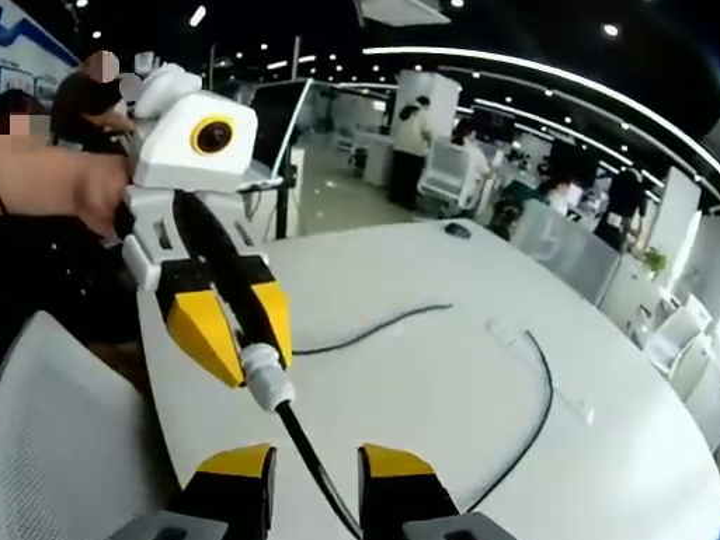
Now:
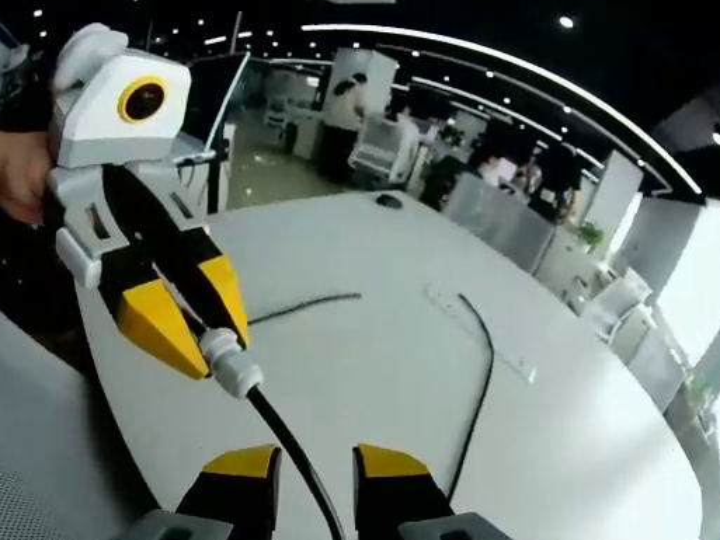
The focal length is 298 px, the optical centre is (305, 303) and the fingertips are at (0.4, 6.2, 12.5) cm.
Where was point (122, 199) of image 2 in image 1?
[189, 223]
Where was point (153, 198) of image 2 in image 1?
[218, 224]
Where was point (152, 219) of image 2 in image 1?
[214, 242]
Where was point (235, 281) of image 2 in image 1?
[285, 305]
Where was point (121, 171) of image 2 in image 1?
[191, 198]
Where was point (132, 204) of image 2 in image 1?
[198, 227]
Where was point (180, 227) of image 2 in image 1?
[240, 252]
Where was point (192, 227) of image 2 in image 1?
[251, 254]
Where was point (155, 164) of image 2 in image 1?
[222, 196]
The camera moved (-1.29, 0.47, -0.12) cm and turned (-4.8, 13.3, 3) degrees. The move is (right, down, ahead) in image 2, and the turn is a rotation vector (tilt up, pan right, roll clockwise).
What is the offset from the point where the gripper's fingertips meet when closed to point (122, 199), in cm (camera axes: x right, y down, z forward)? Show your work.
Match in image 1: (189, 223)
Lens distortion: too large to triangulate
Estimated depth ≈ 14.8 cm
Right of the camera ≈ -11.1 cm
Down from the camera ≈ -6.3 cm
From the fingertips = (right, down, depth) − fingertips = (-11.1, -6.3, 14.8) − (0.4, 6.2, 12.5) = (-11.5, -12.5, 2.3) cm
Between the fingers? no
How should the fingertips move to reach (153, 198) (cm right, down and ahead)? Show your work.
Match in image 1: (218, 224)
Lens distortion: too large to triangulate
Estimated depth ≈ 14.9 cm
Right of the camera ≈ -8.8 cm
Down from the camera ≈ -6.1 cm
From the fingertips = (right, down, depth) − fingertips = (-8.8, -6.1, 14.9) − (0.4, 6.2, 12.5) = (-9.2, -12.3, 2.4) cm
Between the fingers? no
